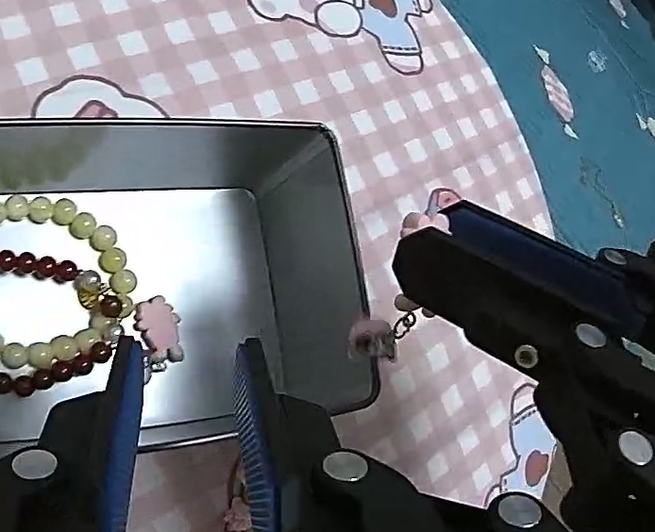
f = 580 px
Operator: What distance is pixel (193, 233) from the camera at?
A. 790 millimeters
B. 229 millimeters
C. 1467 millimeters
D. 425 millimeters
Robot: B
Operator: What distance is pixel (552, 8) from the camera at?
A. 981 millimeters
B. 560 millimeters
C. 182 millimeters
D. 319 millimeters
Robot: A
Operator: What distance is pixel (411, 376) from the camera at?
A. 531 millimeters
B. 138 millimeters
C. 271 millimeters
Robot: C
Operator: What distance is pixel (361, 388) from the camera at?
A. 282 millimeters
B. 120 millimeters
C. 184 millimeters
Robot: C
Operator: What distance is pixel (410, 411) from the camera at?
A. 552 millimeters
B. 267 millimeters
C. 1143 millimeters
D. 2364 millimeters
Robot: B
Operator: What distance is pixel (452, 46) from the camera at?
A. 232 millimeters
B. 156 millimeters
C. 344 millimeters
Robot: C
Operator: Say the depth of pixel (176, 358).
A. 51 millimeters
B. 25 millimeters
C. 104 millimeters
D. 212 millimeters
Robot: D
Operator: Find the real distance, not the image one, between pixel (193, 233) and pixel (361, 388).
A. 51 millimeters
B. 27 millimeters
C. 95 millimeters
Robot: C
